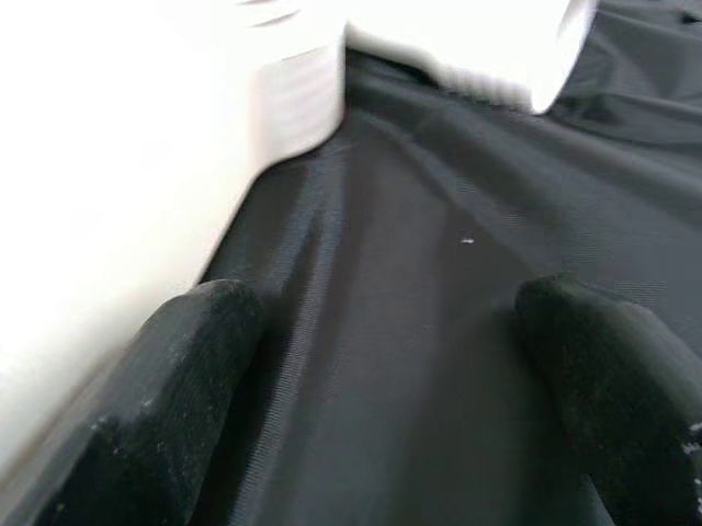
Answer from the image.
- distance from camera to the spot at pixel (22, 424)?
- The camera sees the spot at pixel (22, 424) at a depth of 2.7 inches.
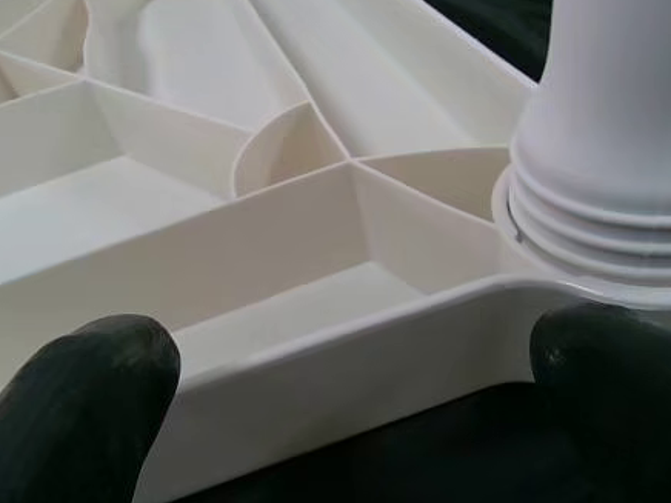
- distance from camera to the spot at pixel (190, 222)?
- The camera sees the spot at pixel (190, 222) at a depth of 5.8 inches.
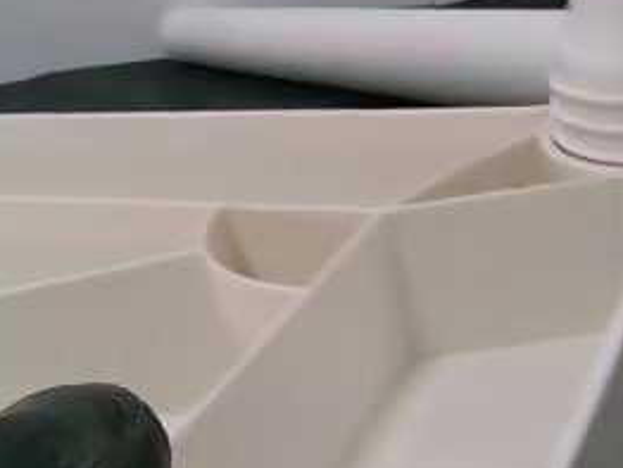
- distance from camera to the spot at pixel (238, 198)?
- The camera sees the spot at pixel (238, 198) at a depth of 9.6 inches.
